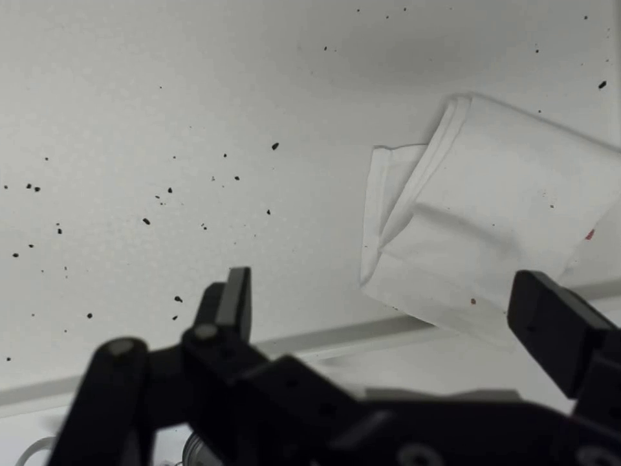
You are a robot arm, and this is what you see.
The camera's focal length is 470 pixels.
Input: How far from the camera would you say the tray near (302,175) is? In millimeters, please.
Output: around 409 millimeters
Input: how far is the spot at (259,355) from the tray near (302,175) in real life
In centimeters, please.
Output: around 31.3 centimeters
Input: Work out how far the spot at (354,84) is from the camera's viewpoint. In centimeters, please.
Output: around 39.3 centimeters
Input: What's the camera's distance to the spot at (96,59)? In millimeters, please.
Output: around 381 millimeters
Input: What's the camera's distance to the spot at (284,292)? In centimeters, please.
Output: around 43.6 centimeters
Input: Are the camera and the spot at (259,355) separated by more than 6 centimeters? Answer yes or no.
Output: yes
